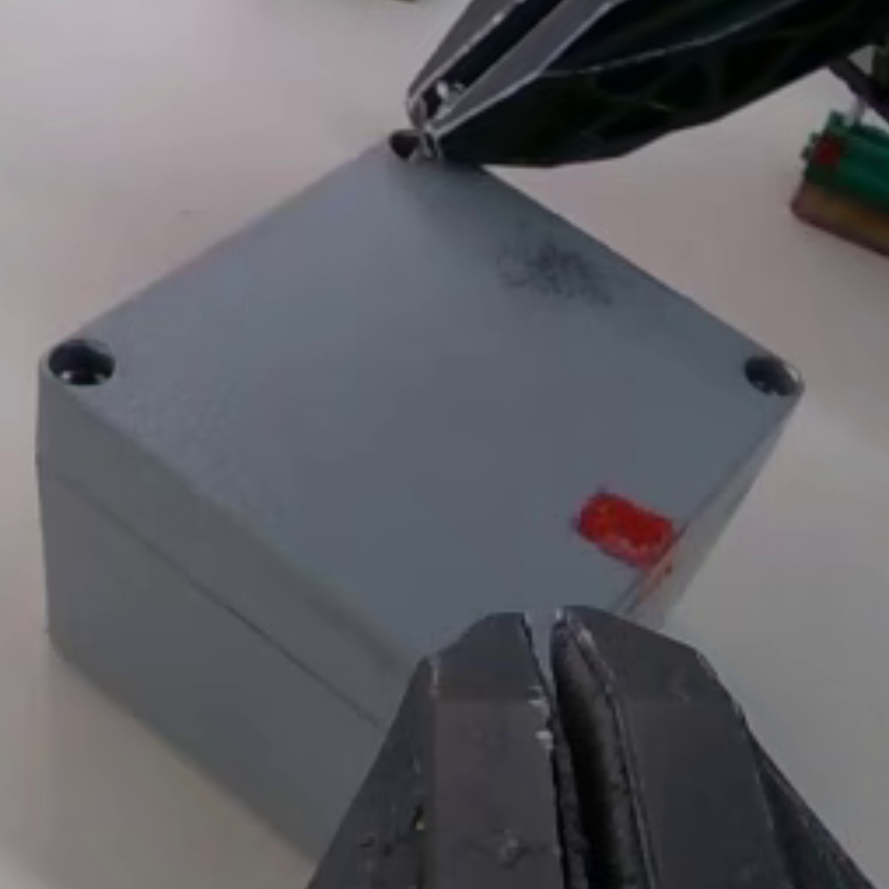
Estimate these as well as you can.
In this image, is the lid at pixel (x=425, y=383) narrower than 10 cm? yes
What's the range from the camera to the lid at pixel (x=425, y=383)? 0.177 m
